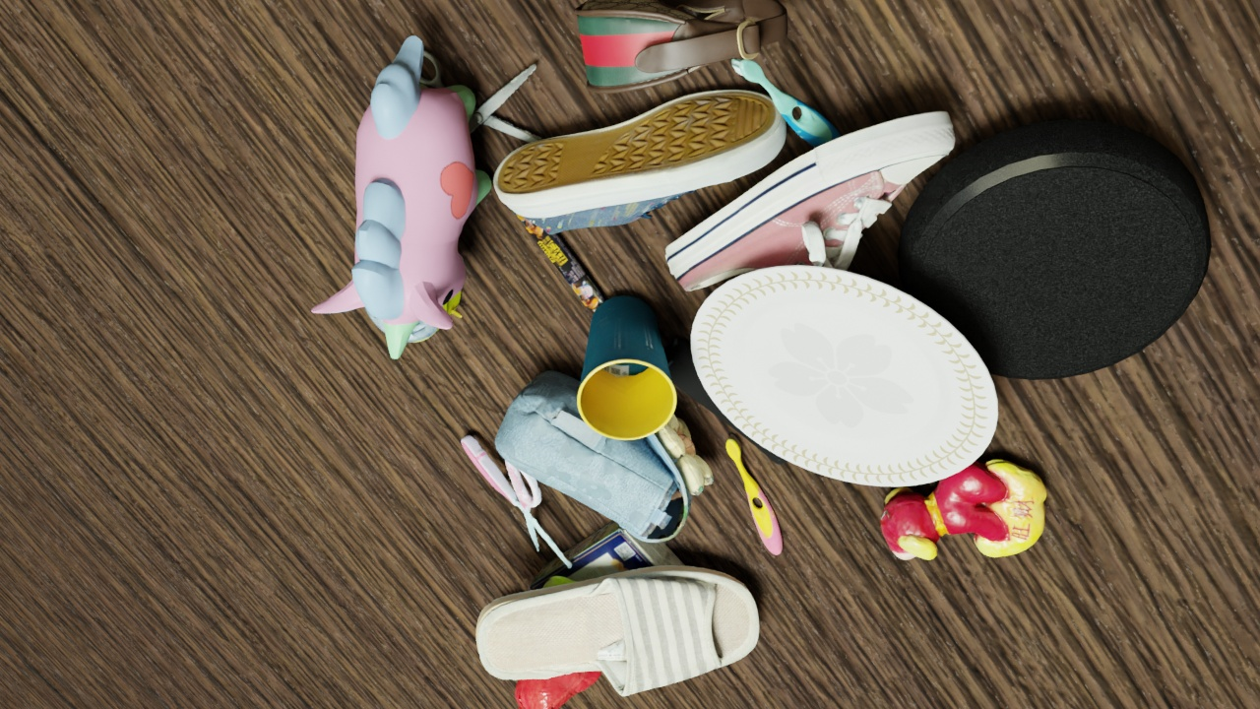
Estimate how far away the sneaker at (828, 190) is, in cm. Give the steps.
Edges: (686, 291), (948, 115)
True size across the line of sight ≈ 23.7 cm
Size in pixels = √((948 − 686)² + (291 − 115)²) = 316 px
Focal length ≈ 900 px
Depth = focal length × true size / size in pixels = 900 × 23.7 / 316 = 67.5 cm
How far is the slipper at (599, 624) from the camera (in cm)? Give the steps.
Edges: (480, 661), (756, 604)
True size across the line of sight ≈ 26.9 cm
Size in pixels = √((756 − 480)² + (661 − 604)²) = 282 px
Depth = focal length × true size / size in pixels = 900 × 26.9 / 282 = 85.9 cm
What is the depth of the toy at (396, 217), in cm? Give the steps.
Edges: (459, 86), (392, 359)
True size across the line of sight ≈ 22.2 cm
Size in pixels = √((459 − 392)² + (359 − 86)²) = 281 px
Depth = focal length × true size / size in pixels = 900 × 22.2 / 281 = 71.1 cm
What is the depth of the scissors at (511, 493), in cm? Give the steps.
Edges: (470, 435), (569, 568)
True size across the line of sight ≈ 16.3 cm
Size in pixels = √((569 − 470)² + (568 − 435)²) = 166 px
Depth = focal length × true size / size in pixels = 900 × 16.3 / 166 = 88.4 cm
